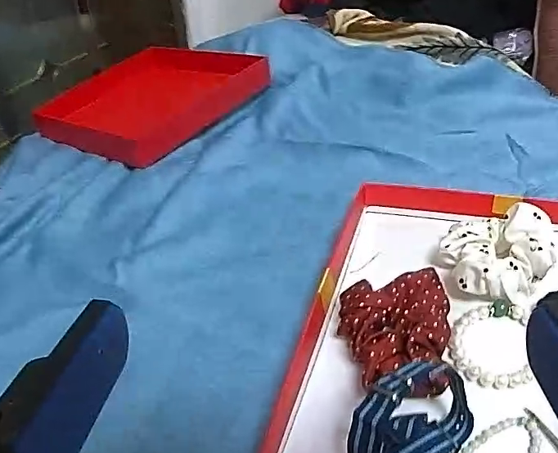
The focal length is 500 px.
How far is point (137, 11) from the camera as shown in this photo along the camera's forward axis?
1.070 meters

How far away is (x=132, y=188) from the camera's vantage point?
490 millimetres

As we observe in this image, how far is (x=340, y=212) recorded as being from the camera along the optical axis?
434mm

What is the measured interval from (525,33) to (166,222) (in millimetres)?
596

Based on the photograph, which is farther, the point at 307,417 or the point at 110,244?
the point at 110,244

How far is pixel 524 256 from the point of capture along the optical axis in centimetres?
32.0

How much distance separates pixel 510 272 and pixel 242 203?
0.245 meters

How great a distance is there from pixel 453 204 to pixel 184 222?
23.3cm

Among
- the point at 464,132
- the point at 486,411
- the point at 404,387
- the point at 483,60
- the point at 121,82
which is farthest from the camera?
the point at 121,82

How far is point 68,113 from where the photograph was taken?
64.6cm

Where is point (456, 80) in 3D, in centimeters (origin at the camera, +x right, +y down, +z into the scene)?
(22.7, -18.5, 59.5)

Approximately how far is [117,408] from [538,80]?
2.259ft

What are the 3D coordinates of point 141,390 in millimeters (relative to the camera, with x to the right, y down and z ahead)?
(-90, 107, 307)

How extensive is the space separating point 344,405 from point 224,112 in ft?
1.310

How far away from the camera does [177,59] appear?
0.718m

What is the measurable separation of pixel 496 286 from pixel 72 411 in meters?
0.292

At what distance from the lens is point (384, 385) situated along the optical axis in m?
0.229

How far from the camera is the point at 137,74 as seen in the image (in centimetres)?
72.8

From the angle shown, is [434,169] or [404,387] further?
[434,169]

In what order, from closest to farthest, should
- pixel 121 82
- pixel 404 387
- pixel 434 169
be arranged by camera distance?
1. pixel 404 387
2. pixel 434 169
3. pixel 121 82

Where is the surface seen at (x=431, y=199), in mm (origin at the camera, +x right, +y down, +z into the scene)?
(130, -21, 415)

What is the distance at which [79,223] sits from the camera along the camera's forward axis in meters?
0.448
